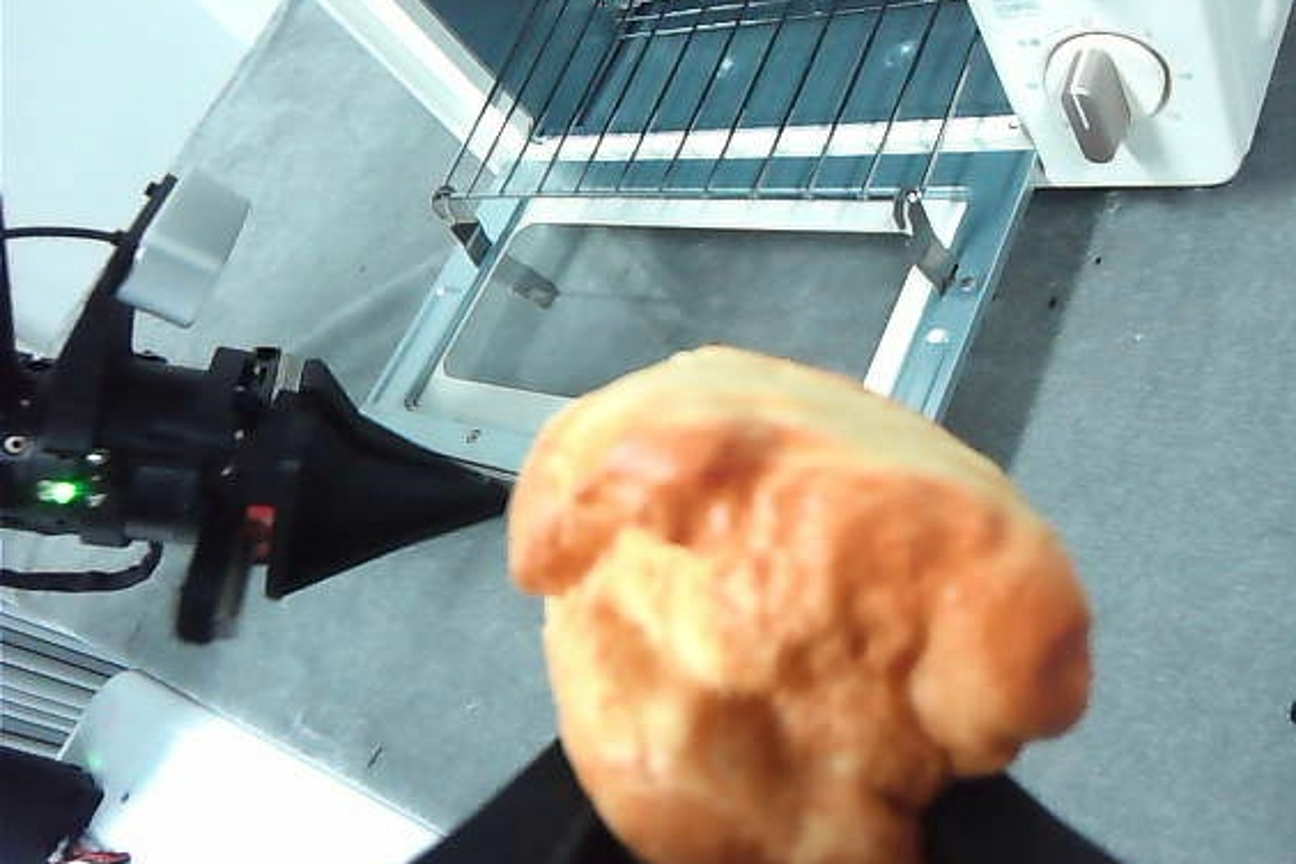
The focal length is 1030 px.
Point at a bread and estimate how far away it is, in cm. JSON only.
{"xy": [793, 646], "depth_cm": 7.7}
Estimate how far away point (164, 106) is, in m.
1.39
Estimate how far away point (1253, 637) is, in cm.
30.0
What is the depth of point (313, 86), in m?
0.80
